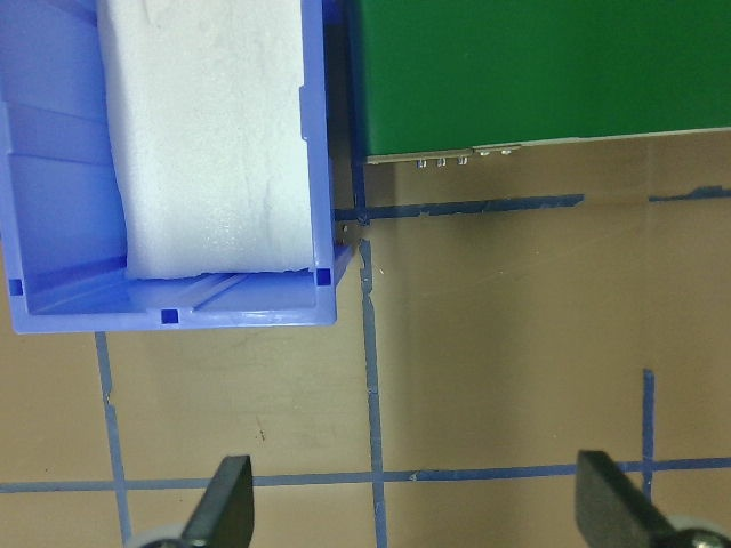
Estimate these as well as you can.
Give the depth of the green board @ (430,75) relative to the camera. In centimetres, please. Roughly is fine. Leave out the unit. 36
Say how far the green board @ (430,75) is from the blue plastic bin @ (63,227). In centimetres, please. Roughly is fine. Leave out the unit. 27
